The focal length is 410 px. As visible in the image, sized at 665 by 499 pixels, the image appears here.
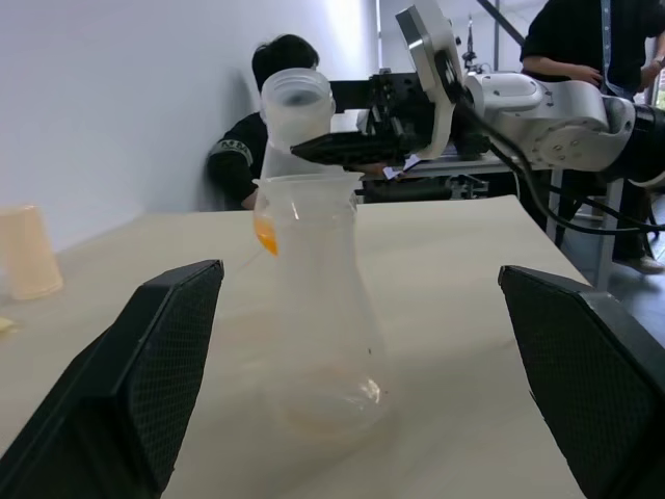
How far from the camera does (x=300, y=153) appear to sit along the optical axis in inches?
10.62

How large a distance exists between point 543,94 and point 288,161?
0.193 m

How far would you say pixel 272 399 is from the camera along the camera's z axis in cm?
27.3

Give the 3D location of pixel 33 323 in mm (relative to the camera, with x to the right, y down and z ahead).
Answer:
(-327, 81, 444)

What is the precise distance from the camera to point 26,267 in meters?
0.517

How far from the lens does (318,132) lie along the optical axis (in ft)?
0.894

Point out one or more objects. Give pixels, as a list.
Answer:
- clear funnel (308, 204)
- bottle (323, 333)
- seated person (261, 126)
- standing person (592, 41)

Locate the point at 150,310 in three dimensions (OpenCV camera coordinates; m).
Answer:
(-0.030, 0.010, 0.068)

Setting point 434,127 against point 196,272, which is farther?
point 434,127

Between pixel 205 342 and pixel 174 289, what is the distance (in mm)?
19

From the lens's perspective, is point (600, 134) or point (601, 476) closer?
point (601, 476)

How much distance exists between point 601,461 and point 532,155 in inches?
11.31

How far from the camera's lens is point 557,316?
76 millimetres

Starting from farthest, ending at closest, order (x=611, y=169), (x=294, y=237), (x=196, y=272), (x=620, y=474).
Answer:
(x=611, y=169) > (x=294, y=237) > (x=196, y=272) > (x=620, y=474)

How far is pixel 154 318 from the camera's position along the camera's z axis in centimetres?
6.6

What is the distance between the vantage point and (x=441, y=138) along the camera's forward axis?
26.3 cm

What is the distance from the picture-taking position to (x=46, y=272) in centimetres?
53.4

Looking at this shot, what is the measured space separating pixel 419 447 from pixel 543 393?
166 millimetres
